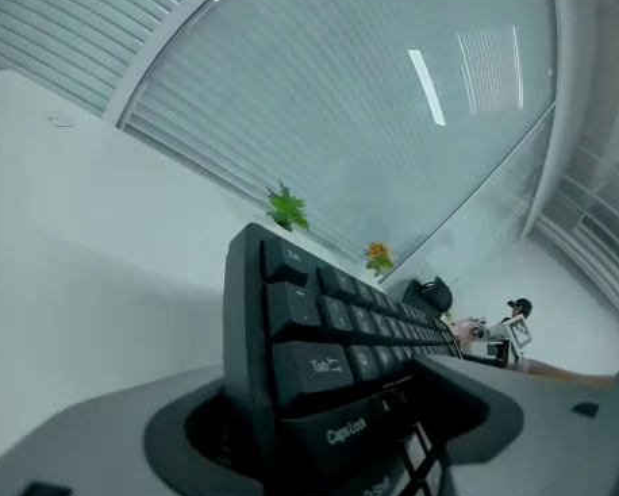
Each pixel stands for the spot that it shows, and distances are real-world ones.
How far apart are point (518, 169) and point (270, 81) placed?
1.298 meters

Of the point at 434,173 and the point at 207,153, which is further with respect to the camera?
the point at 434,173

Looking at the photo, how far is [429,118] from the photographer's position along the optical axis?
483mm

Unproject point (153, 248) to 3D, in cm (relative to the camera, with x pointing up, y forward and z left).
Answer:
(0.2, 23.4, 19.9)

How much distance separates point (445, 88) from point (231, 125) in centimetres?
58.3

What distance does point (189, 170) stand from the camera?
0.380m

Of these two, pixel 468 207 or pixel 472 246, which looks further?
pixel 472 246

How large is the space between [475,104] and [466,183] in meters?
0.335

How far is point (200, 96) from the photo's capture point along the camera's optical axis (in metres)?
0.307

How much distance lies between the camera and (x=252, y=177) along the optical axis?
449 mm

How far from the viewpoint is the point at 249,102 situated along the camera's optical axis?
0.346 m

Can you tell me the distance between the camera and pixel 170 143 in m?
0.334

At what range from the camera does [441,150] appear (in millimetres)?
571

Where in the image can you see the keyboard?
[311,361]

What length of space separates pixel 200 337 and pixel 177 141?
351 mm

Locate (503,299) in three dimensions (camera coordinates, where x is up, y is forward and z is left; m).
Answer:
(-0.599, 1.739, -2.288)

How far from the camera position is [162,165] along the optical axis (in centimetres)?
33.2

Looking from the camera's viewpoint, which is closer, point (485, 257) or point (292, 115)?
point (292, 115)
